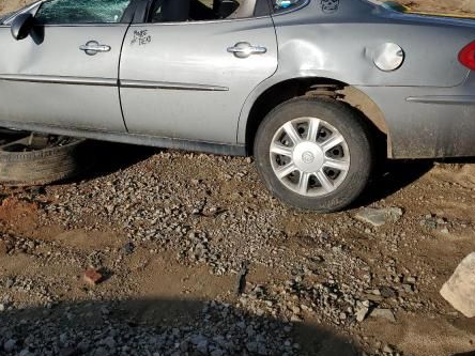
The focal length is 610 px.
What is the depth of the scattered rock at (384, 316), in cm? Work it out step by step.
Opposite edges: (369, 315), (396, 321)
Real span ≈ 12.7 cm
Apparent span = √((396 − 369)² + (321 − 315)²) = 28 px
Distance = focal length × real span / apparent span = 610 × 12.7 / 28 = 276.7 cm
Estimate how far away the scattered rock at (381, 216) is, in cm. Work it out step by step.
Opposite edges: (353, 217), (402, 216)
Real span ≈ 29.7 cm
Apparent span = √((402 − 353)² + (217 − 216)²) = 49 px
Distance = focal length × real span / apparent span = 610 × 29.7 / 49 = 369.7 cm
